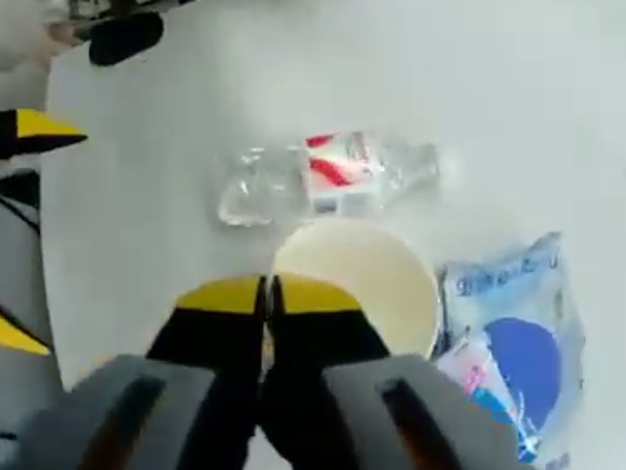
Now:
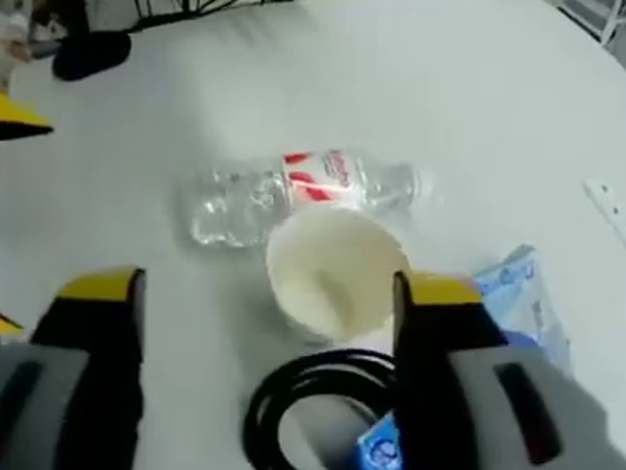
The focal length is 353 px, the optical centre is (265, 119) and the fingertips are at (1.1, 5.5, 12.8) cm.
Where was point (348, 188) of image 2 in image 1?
[368, 173]
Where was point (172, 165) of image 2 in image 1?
[204, 148]
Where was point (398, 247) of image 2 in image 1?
[406, 248]
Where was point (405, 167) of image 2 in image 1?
[430, 147]
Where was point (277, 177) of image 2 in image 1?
[302, 157]
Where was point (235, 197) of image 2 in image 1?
[263, 177]
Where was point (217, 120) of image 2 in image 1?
[248, 96]
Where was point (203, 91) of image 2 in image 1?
[235, 68]
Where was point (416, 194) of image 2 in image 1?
[441, 174]
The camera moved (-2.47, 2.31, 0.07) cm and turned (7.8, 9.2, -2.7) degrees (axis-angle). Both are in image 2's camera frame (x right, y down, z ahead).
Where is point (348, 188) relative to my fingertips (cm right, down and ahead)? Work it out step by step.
Match in image 1: (368, 173)
Lens distortion: small
Without the rotation = (368, 173) rotated by (-7.8, -9.2, 2.7) degrees = (307, 224)
Parallax in x = 307 - 348 = -41 px
Pixels from centre = 307 - 265 = 42 px
Depth = (focal length * move right - pixels from centre * move ahead) / parallax = (353 * (-2.47) - 42 * 0.07) / (-41) = (-871.91 - 2.94) / (-41) = -874.85 / (-41) = 21.3 cm
Right of the camera: about 5.1 cm
Down from the camera: about 4.4 cm
Offset = (right, down, depth) - fingertips = (5.1, 4.4, 21.3) - (1.1, 5.5, 12.8) = (4.0, -1.1, 8.5) cm
Is that point where the fingertips would close? no
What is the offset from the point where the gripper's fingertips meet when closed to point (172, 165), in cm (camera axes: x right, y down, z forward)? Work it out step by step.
Match in image 1: (204, 148)
Lens distortion: too large to triangulate
Estimated depth: about 28.9 cm
Right of the camera: about -7.9 cm
Down from the camera: about 3.9 cm
Offset = (right, down, depth) - fingertips = (-7.9, 3.9, 28.9) - (1.1, 5.5, 12.8) = (-9.0, -1.6, 16.1) cm
Is that point where the fingertips would close? no
